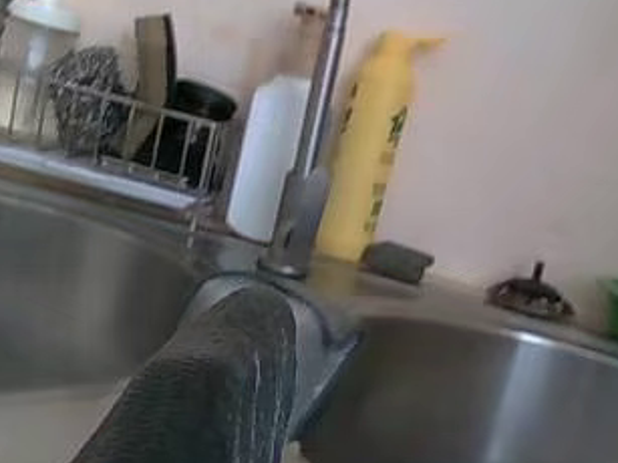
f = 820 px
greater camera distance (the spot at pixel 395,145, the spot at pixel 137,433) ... the spot at pixel 395,145
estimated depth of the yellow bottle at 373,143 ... 26 inches
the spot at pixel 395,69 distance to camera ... 26 inches
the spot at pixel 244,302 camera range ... 4 inches
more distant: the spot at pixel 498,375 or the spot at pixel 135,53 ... the spot at pixel 135,53
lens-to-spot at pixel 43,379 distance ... 24 inches
